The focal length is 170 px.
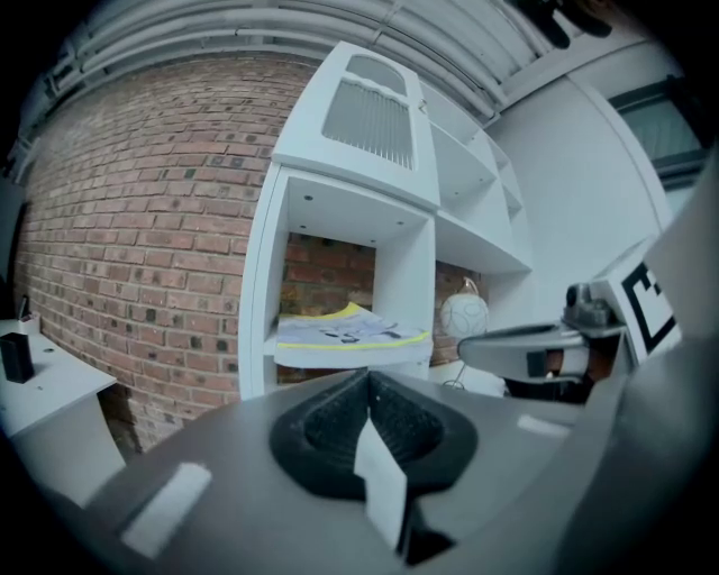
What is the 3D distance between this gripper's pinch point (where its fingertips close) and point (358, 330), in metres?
0.142

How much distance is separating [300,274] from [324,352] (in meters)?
0.386

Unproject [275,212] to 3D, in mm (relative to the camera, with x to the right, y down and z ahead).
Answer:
(-115, -97, 198)

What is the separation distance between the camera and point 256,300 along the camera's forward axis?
0.610 ft

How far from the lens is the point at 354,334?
22.4 cm

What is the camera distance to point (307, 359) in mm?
145

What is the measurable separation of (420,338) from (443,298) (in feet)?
1.966

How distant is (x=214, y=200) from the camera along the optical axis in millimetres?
390

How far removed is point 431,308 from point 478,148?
2.700 ft

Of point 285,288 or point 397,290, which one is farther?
point 285,288

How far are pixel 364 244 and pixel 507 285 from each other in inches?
29.76

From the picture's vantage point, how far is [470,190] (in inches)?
23.61

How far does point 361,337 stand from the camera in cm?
20.6

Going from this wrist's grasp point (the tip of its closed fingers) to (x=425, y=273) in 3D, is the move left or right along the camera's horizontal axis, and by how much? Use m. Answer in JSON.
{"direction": "right", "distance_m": 0.108}

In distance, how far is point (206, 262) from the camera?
0.384 metres

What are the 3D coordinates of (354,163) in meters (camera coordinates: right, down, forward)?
(-0.014, -0.190, 0.227)

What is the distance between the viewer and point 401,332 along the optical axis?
0.232 meters

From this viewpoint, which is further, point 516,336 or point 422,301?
point 422,301

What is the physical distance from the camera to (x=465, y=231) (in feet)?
1.214

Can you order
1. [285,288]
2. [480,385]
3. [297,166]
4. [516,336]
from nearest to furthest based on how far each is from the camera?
[516,336] → [297,166] → [285,288] → [480,385]

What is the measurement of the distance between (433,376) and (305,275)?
578 mm

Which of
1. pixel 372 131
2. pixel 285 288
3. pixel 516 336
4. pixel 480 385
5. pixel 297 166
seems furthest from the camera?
pixel 480 385

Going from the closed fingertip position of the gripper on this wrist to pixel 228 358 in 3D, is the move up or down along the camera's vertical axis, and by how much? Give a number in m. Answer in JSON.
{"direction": "down", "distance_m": 0.158}

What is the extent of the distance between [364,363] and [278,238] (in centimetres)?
21.2

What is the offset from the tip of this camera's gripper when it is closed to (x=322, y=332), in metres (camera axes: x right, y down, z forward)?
(-0.062, 0.008, 0.108)

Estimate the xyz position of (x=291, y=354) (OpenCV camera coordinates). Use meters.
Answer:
(-0.065, 0.061, 0.141)

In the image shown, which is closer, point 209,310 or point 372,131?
point 372,131
